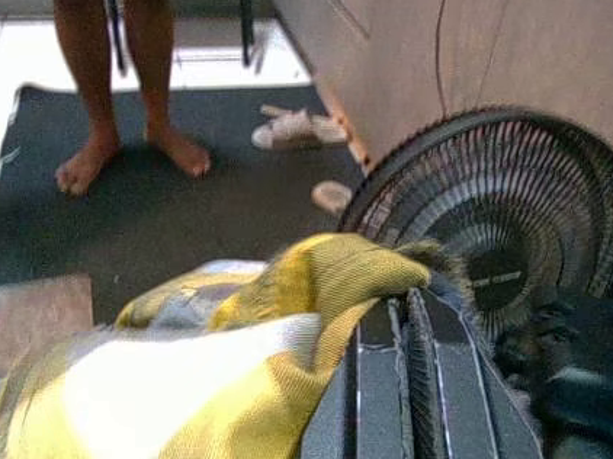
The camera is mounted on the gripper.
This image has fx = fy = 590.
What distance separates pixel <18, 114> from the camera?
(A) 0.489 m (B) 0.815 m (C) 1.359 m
(C)
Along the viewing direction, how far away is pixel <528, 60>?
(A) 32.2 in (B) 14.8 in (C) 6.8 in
(A)
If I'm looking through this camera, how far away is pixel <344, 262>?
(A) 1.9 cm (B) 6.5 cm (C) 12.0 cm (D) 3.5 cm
(C)
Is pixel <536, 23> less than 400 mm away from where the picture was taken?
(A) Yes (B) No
(B)
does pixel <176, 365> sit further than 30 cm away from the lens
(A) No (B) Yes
(A)
